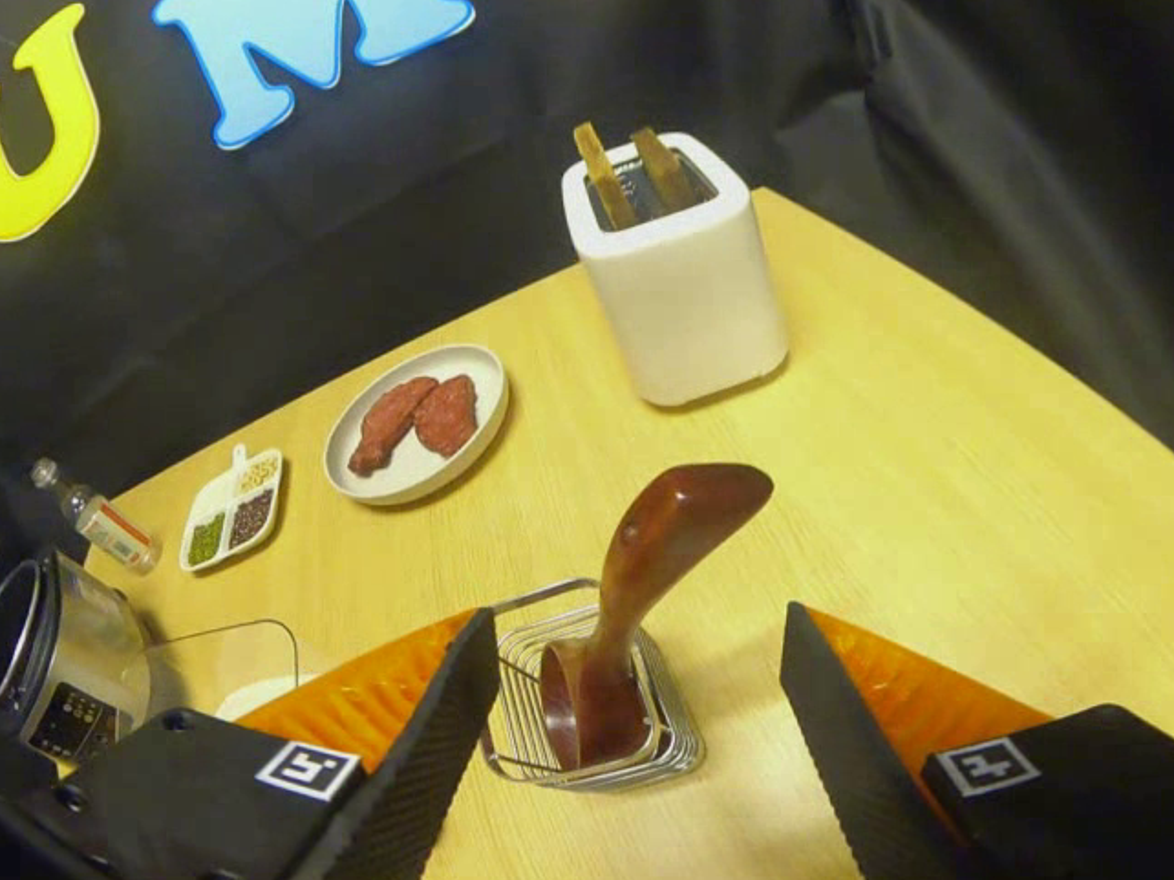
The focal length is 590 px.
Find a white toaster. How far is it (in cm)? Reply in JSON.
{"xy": [677, 264], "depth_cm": 34.4}
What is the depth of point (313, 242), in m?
0.649
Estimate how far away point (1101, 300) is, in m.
0.571
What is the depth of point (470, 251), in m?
0.736
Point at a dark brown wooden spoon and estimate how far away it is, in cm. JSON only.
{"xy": [646, 582], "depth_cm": 15.0}
